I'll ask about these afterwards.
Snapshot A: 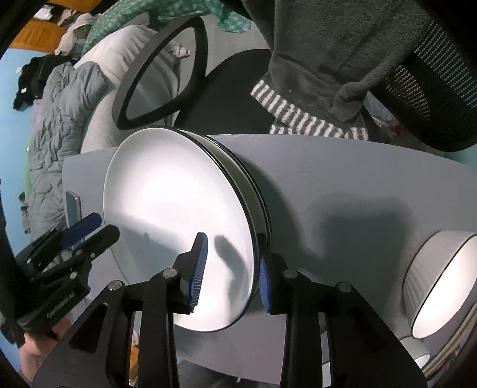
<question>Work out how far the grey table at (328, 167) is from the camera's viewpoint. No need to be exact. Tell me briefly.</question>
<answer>Looks like 0.13 m.</answer>
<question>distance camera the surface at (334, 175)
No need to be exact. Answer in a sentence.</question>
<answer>It's about 0.13 m away.</answer>
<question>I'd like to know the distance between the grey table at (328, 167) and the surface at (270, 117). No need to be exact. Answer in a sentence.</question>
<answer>I'd say 0.25 m.</answer>
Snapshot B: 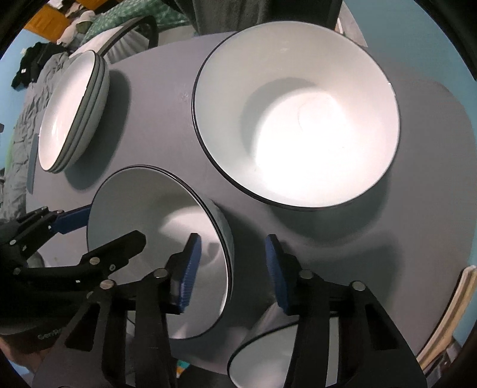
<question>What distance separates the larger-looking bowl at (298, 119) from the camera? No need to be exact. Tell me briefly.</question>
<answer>0.12 m.</answer>
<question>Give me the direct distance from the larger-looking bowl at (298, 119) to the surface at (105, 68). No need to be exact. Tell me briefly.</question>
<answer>About 0.22 m apart.</answer>
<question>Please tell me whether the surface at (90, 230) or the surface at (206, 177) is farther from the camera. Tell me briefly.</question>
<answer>The surface at (206, 177), I'd say.</answer>
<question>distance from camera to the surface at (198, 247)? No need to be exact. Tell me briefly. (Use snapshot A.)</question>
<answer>About 0.10 m.</answer>
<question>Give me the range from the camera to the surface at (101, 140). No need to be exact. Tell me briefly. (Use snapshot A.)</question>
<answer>About 0.59 m from the camera.</answer>
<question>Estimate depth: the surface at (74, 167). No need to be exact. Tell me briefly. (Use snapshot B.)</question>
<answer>Roughly 0.19 m.</answer>
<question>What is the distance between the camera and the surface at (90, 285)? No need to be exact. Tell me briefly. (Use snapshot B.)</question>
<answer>Around 0.07 m.</answer>
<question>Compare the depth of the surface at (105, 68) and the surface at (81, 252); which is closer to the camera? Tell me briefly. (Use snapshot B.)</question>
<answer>The surface at (105, 68), by the look of it.</answer>
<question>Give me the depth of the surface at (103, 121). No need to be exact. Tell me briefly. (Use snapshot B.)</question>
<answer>Roughly 0.18 m from the viewpoint.</answer>
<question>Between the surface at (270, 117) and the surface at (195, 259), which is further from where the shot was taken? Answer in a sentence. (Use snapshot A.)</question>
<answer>I'd go with the surface at (270, 117).</answer>
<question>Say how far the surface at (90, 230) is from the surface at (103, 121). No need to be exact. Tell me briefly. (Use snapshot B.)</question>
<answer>0.15 m or so.</answer>
